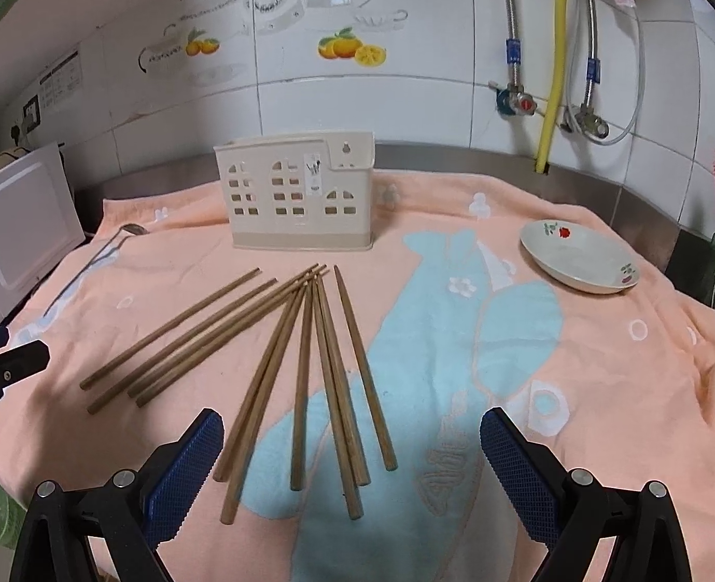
I need to know: is the spot at (383, 276) nearer the camera than the brown wooden chopsticks near (303, 364) is? (Y/N) -> N
What's the depth of the spot at (235, 427) in this frame, in inches? -> 7.6 inches
Between the spot at (416, 522) and the spot at (408, 349), which is at greater depth? -> the spot at (408, 349)
